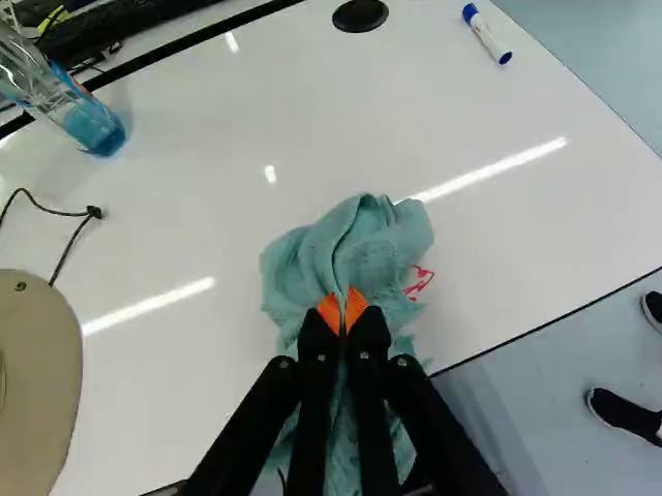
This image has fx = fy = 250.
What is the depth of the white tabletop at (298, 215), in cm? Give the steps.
Physical span: about 67.7 cm
Opposite edges: (75, 309), (592, 93)
Span in pixels = sqrt((592 - 75)^2 + (309 - 93)^2) = 560 px
Distance from the camera = focal length * physical span / span in pixels = 250 * 67.7 / 560 = 30.2 cm
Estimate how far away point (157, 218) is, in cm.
30.8
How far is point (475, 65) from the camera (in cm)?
33.1
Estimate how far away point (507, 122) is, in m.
0.296
